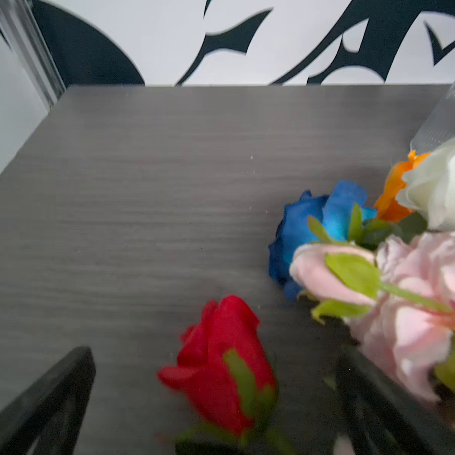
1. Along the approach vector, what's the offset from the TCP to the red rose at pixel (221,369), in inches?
approx. 0.3 inches
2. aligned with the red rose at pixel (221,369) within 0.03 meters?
yes
